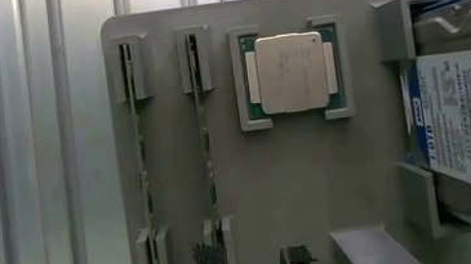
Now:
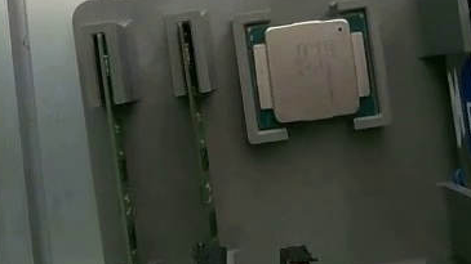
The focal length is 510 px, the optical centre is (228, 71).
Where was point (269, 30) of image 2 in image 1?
[257, 41]
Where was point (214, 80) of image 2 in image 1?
[214, 80]
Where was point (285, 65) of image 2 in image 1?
[270, 68]
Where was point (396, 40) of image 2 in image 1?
[360, 48]
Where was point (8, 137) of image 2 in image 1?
[48, 126]
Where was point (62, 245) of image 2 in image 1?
[92, 213]
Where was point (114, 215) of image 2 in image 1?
[134, 188]
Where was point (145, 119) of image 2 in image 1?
[159, 111]
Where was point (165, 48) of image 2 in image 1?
[175, 54]
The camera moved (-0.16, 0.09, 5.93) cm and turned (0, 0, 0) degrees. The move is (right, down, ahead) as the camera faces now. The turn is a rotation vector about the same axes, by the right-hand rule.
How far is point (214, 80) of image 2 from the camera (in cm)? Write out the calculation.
Match in image 1: (214, 80)
Lens distortion: small
Without the rotation = (214, 80) rotated by (0, 0, 0) degrees = (214, 80)
Parallax in x = 214 - 214 = 0 px, too small to triangulate
Estimated depth ≈ 23.2 cm
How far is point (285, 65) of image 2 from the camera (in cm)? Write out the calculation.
Match in image 1: (270, 68)
Lens distortion: small
Without the rotation = (270, 68) rotated by (0, 0, 0) degrees = (270, 68)
Parallax in x = 270 - 285 = -15 px
Pixels from centre = 270 - 228 = 42 px
Depth = (focal length × move right - pixels from centre × move ahead) / parallax = (510 × (-0.16) - 42 × 5.93) / (-15) = (-81.6 - 249.06) / (-15) = -330.66 / (-15) = 22.0 cm
